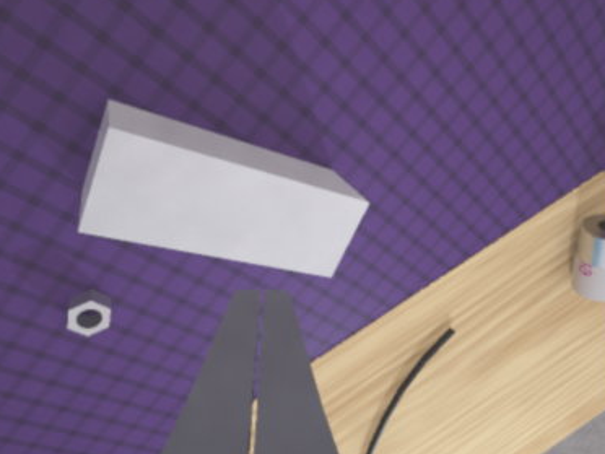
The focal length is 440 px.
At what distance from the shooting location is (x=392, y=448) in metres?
0.411

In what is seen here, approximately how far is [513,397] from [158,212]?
0.417m

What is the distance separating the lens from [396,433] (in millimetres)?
401

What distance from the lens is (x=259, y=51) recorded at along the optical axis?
0.642 ft

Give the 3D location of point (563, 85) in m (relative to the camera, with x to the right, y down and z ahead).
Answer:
(0.161, -0.089, 0.276)

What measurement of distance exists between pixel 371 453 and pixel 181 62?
351 millimetres

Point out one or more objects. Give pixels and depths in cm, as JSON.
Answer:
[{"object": "nut", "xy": [88, 321], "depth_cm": 22.6}, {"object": "block", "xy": [213, 196], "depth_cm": 17.8}, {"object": "battery", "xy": [602, 256], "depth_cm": 33.6}]

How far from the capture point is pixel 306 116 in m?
0.221

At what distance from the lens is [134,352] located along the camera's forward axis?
253 millimetres

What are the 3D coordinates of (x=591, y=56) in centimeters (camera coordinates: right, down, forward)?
(17.7, -10.6, 27.3)

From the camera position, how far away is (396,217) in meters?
0.278

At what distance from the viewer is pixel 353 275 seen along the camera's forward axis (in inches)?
11.38

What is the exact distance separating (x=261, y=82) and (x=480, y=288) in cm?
23.9

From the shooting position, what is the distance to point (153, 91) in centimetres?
18.7

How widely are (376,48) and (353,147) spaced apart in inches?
2.06
